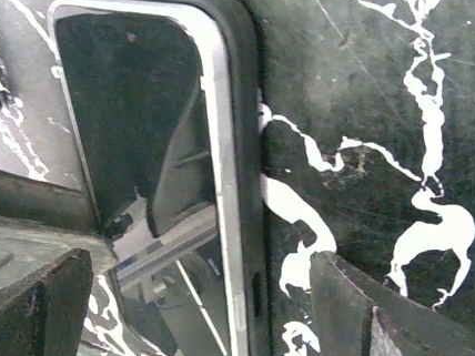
forward gripper travel left to the phone at (155, 43) = 1.4 inches
side shift to align with the phone at (155, 43) = Left 0.4 inches
